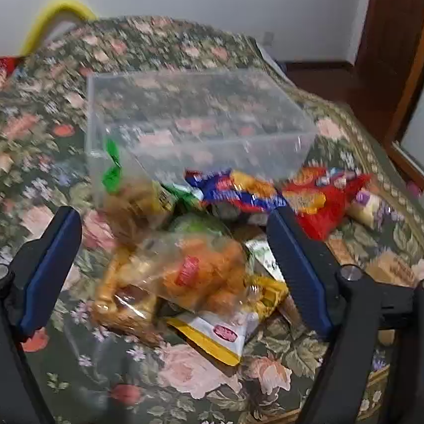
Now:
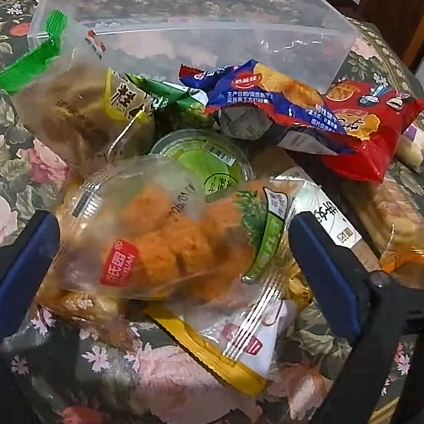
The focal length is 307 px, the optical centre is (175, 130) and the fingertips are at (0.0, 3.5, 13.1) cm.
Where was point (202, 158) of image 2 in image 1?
[203, 230]
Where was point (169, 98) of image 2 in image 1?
[178, 195]
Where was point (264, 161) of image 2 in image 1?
[239, 233]
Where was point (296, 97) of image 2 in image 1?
[257, 192]
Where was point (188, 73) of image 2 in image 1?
[191, 175]
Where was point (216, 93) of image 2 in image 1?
[207, 192]
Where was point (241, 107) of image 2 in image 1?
[221, 201]
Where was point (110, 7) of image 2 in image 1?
[128, 106]
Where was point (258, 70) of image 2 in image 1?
[232, 177]
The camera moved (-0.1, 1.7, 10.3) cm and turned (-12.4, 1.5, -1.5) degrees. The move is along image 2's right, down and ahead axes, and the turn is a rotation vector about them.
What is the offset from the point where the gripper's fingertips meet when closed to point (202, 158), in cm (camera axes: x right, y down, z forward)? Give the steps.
In image 1: (203, 230)
Lens distortion: too large to triangulate
Depth by eye ≈ 16.1 cm
Right of the camera = (x - centre x) × depth / focal length = (202 - 175) × 16.1 / 307 = 1.4 cm
Down from the camera = (y - centre y) × depth / focal length = (158 - 130) × 16.1 / 307 = 1.5 cm
From the fingertips = (right, down, depth) - fingertips = (1.4, 1.5, 16.1) - (0.0, 3.5, 13.1) = (1.4, -2.0, 3.0) cm
Would closing now pinch that exact spot? no
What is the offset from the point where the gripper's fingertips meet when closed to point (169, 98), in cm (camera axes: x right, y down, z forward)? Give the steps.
In image 1: (178, 195)
Lens distortion: too large to triangulate
Depth by eye ≈ 17.4 cm
Right of the camera = (x - centre x) × depth / focal length = (169 - 175) × 17.4 / 307 = -0.3 cm
Down from the camera = (y - centre y) × depth / focal length = (98 - 130) × 17.4 / 307 = -1.8 cm
From the fingertips = (right, down, depth) - fingertips = (-0.3, -1.8, 17.4) - (0.0, 3.5, 13.1) = (-0.3, -5.3, 4.3) cm
Would closing now pinch that exact spot? no
